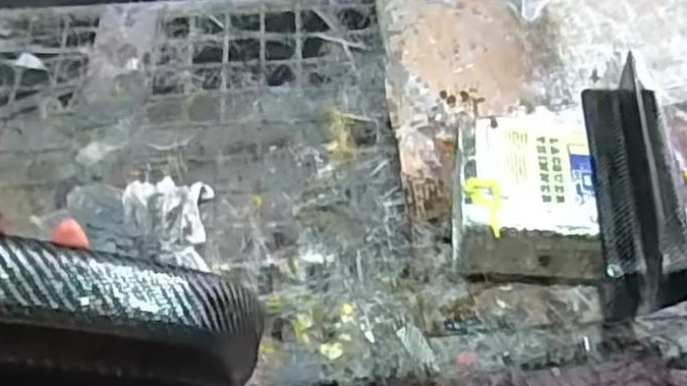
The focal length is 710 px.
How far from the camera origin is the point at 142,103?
39.15 inches

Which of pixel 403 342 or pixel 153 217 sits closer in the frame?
pixel 403 342

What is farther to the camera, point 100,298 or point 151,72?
point 151,72

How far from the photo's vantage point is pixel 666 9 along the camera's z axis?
1.00 metres

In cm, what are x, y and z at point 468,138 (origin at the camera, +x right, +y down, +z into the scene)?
(14.3, -6.4, 80.0)

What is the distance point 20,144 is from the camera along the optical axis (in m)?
0.97

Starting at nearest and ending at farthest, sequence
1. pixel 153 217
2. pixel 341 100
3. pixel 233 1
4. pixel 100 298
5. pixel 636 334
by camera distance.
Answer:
1. pixel 100 298
2. pixel 636 334
3. pixel 153 217
4. pixel 341 100
5. pixel 233 1

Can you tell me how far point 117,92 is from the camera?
1.00m

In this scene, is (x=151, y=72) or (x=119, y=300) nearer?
(x=119, y=300)

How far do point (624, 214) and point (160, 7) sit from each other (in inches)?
29.70

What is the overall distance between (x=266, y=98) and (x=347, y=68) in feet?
0.41

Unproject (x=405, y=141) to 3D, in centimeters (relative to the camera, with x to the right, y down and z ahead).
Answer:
(8.3, -7.1, 93.8)

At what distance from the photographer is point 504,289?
81.0 cm

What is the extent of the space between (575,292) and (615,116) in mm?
204

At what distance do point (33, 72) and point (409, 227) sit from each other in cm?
61.4

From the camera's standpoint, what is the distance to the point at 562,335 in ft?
2.55

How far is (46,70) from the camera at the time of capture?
1044 millimetres

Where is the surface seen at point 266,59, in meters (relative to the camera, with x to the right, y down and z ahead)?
(-0.115, -0.201, 1.038)

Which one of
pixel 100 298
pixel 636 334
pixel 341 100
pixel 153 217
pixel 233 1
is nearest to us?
pixel 100 298

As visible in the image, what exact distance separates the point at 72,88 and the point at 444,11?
1.835ft

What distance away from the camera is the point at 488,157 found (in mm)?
777

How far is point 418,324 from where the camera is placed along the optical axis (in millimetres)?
801

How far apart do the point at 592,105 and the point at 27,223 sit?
715 mm
